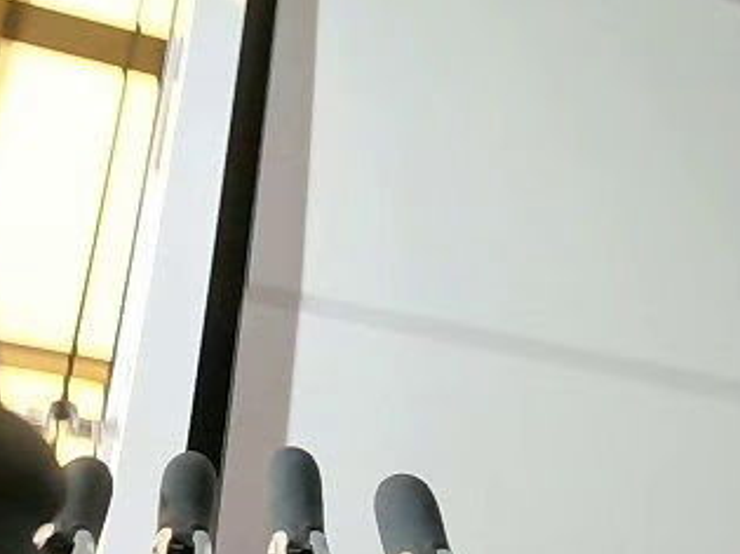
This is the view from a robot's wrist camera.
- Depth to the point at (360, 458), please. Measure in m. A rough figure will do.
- 0.48 m.
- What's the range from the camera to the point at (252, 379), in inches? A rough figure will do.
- 19 in.
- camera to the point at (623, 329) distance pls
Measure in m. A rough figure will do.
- Somewhere near 0.60 m.
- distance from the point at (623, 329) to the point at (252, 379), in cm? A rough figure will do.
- About 29 cm, straight-line.
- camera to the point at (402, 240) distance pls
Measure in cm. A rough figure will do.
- Approximately 57 cm.
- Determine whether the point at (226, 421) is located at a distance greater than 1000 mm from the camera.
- Nope.
